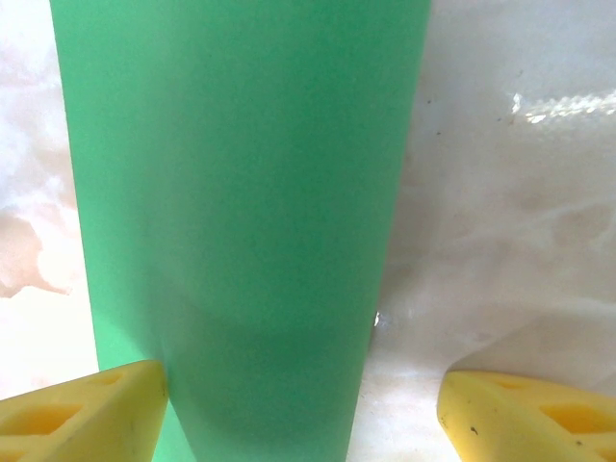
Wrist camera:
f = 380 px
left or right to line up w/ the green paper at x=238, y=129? left
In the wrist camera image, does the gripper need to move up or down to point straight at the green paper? up
